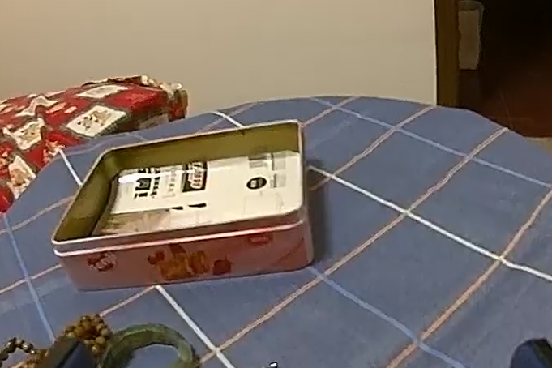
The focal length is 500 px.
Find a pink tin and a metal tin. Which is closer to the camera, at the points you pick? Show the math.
Pink tin: at (212, 203), depth: about 44.3 cm
Metal tin: at (257, 243), depth: about 34.2 cm
Compare the depths: 34.2 < 44.3
Closer: metal tin
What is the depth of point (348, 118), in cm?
52.7
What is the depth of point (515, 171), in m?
0.40
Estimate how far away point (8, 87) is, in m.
1.86
